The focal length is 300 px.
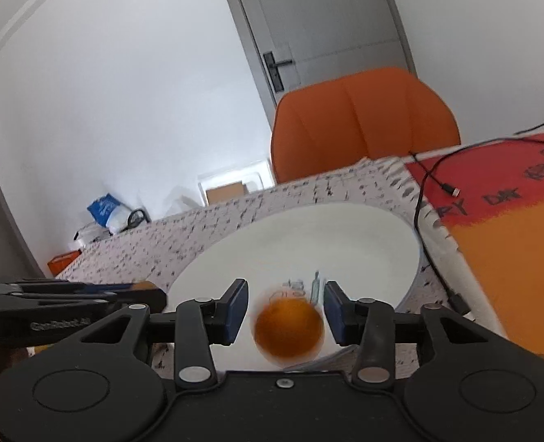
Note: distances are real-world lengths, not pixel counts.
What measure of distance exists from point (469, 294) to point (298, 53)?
162.4cm

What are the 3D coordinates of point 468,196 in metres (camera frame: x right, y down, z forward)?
(0.228, -0.027, 0.302)

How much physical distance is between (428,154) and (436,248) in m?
0.30

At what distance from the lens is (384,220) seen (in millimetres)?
244

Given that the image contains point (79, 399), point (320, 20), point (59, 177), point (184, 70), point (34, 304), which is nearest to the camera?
point (79, 399)

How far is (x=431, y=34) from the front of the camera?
104.0 cm

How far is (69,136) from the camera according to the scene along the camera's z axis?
6.027ft

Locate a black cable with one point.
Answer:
(457,302)

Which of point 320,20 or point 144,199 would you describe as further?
point 144,199

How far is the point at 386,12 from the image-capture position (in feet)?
4.28

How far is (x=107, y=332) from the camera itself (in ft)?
0.25

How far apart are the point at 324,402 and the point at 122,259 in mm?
499

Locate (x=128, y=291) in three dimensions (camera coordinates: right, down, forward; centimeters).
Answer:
(-9.8, 4.8, 18.7)

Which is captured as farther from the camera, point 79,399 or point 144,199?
point 144,199

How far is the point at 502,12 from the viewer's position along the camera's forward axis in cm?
51.0

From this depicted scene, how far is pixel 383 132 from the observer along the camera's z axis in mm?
725

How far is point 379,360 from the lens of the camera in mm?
61

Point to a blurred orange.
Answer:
[288, 330]

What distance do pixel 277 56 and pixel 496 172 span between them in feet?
4.80
